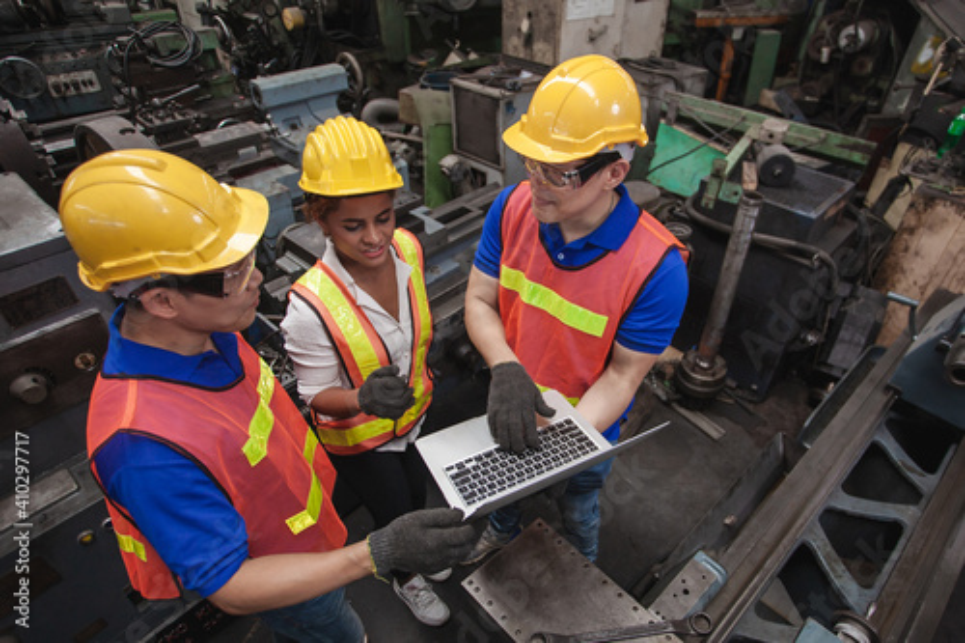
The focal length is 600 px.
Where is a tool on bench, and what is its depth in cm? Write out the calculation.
Position in the image: (632, 630)
Edge pixels: (529, 642), (713, 622)
Span in pixels = sqrt((713 - 529)**2 + (642 - 622)**2) = 185 px
True span ~ 30.7 cm
Distance = focal length * true span / span in pixels = 600 * 30.7 / 185 = 99.6 cm
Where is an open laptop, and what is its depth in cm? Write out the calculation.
Position in the image: (514, 472)
Edge pixels: (433, 474), (668, 423)
Span in pixels = sqrt((668 - 433)**2 + (474 - 423)**2) = 240 px
True span ~ 46.1 cm
Distance = focal length * true span / span in pixels = 600 * 46.1 / 240 = 115.2 cm
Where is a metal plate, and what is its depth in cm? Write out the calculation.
Position in the image: (552, 589)
Edge pixels: (473, 572), (678, 640)
Span in pixels = sqrt((678 - 473)**2 + (640 - 572)**2) = 216 px
True span ~ 39.1 cm
Distance = focal length * true span / span in pixels = 600 * 39.1 / 216 = 108.6 cm
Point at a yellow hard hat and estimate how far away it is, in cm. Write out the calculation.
Position in the image: (155, 217)
Edge pixels: (60, 213), (267, 223)
Span in pixels = sqrt((267 - 60)**2 + (223 - 213)**2) = 207 px
True span ~ 30.3 cm
Distance = focal length * true span / span in pixels = 600 * 30.3 / 207 = 87.8 cm
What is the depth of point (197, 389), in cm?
99.0
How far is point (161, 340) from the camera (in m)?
0.971
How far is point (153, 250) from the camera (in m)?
0.885
